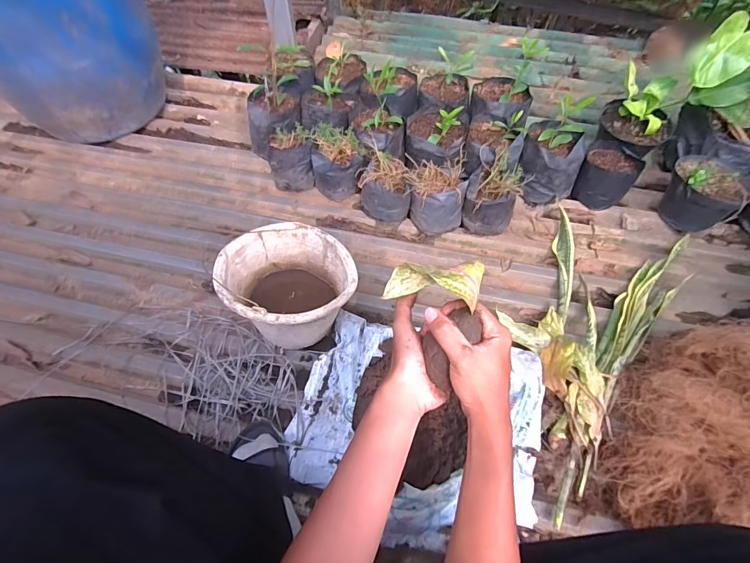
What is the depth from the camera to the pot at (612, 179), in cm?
101.3
